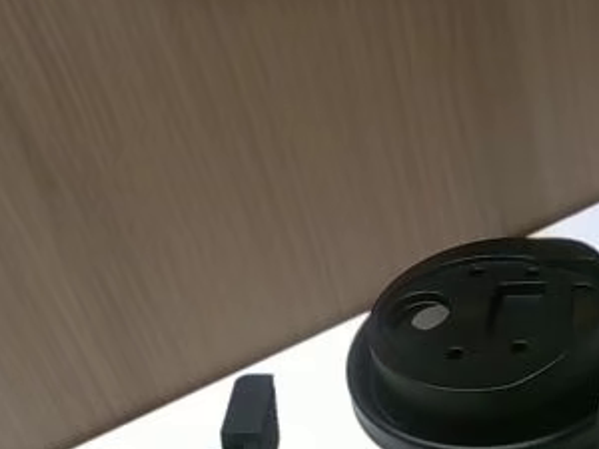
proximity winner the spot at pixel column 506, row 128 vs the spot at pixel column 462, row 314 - the spot at pixel column 462, row 314
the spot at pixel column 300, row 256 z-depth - 39 centimetres
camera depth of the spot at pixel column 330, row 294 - 41 centimetres
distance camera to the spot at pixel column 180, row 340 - 39 centimetres
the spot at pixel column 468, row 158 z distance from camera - 39 centimetres
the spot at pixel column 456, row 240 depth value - 41 centimetres
